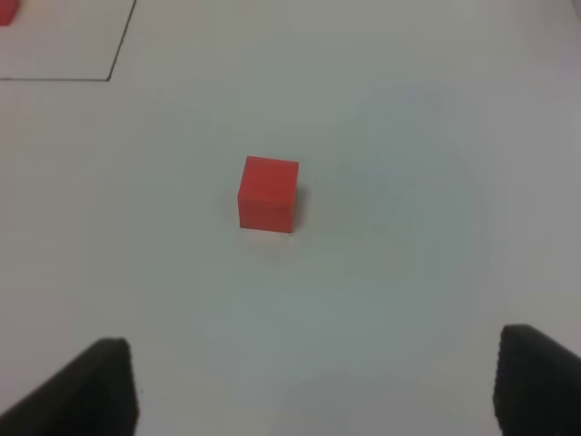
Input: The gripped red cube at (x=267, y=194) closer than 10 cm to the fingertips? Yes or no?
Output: no
